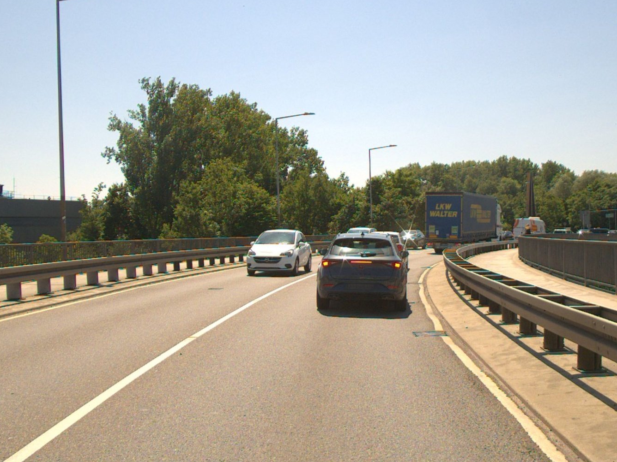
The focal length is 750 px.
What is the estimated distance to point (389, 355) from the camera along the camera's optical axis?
9.10 metres

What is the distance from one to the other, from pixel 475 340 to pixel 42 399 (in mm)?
5540

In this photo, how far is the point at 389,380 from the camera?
299 inches

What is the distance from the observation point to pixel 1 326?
11666mm

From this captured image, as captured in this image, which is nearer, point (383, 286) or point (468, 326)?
point (468, 326)

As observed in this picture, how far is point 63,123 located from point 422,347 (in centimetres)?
1768

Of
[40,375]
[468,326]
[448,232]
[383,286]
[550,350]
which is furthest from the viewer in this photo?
[448,232]

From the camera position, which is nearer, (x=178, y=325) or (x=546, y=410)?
(x=546, y=410)

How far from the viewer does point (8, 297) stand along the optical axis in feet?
51.2

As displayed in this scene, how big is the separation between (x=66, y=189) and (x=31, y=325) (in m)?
12.8

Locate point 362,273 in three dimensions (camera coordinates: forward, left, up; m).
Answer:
(13.21, -0.96, -0.71)

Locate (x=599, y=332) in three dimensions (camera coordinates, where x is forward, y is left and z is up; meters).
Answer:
(6.40, -2.51, -0.84)

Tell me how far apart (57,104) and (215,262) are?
10403mm

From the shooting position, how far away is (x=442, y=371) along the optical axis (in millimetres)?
8153

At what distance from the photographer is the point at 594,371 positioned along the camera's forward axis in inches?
281

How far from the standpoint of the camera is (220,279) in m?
22.8

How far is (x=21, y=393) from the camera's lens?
7.05 metres

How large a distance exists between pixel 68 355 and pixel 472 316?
635cm

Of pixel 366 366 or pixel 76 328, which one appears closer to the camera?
pixel 366 366

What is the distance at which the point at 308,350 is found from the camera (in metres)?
9.41

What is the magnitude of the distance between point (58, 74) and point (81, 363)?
17363mm

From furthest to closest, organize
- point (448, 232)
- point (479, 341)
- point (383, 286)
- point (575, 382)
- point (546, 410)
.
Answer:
point (448, 232) → point (383, 286) → point (479, 341) → point (575, 382) → point (546, 410)

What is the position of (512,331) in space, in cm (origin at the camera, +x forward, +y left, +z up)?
(1015, -278, -131)
